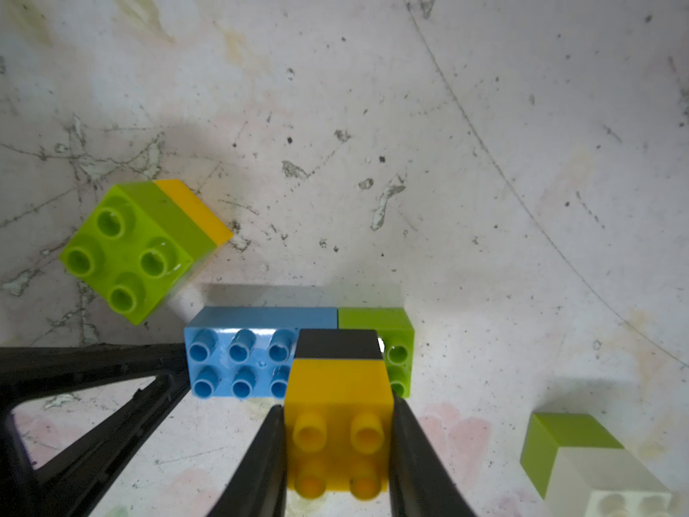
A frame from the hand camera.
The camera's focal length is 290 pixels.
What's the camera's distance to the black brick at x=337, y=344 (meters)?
0.105 m.

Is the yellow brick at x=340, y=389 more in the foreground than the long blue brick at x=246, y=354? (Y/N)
Y.

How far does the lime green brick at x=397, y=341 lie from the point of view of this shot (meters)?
0.121 m.

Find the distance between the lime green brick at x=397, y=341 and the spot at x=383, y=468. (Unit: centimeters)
4.5 cm.

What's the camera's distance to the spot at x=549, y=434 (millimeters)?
146 mm.

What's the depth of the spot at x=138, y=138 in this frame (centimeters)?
11.6 cm.

